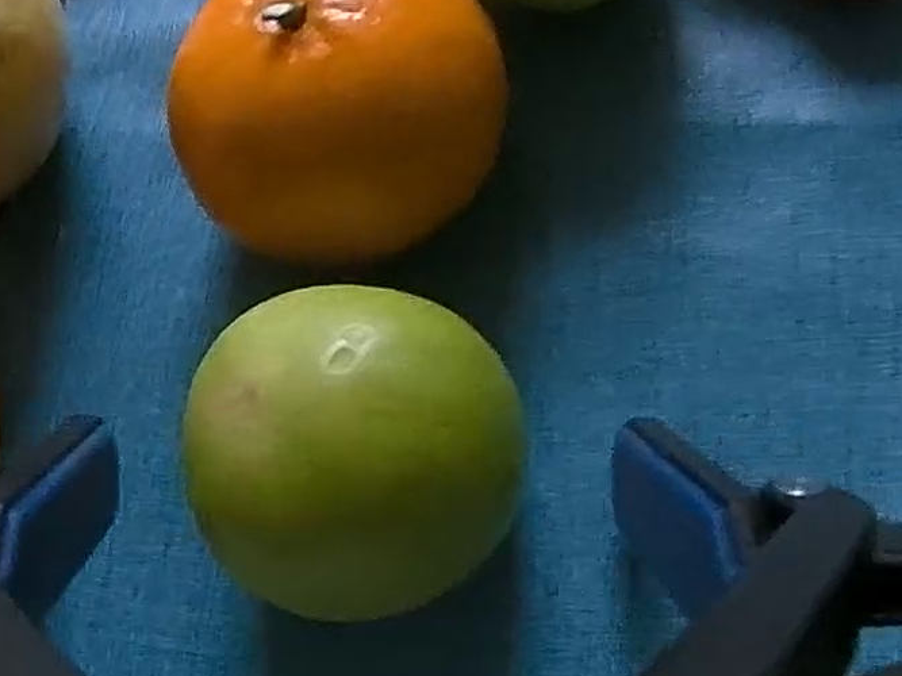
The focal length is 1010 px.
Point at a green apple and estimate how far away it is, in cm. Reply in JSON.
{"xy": [354, 429], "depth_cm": 13.0}
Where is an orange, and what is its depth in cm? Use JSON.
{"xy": [340, 87], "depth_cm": 16.1}
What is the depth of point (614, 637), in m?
0.152
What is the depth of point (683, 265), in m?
0.178
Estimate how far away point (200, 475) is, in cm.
13.5
